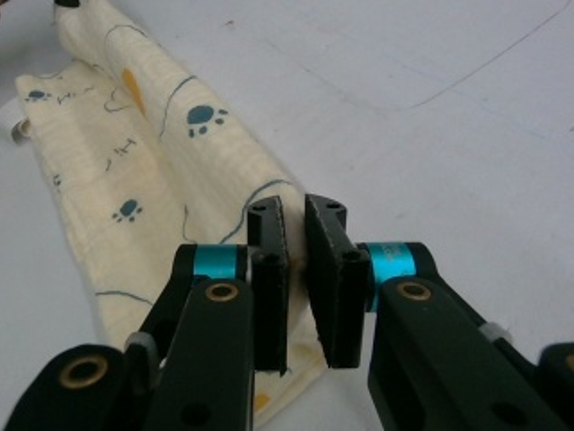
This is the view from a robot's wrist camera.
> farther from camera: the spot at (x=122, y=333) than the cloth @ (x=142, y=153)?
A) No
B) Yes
A
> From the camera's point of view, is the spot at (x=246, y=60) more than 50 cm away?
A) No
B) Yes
A
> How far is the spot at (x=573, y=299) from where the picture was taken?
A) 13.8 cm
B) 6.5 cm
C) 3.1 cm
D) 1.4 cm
A
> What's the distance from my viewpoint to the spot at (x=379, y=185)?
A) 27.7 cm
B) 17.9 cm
B
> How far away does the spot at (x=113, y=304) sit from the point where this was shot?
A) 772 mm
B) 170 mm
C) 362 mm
B
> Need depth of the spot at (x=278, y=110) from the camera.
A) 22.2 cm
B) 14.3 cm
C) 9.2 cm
A
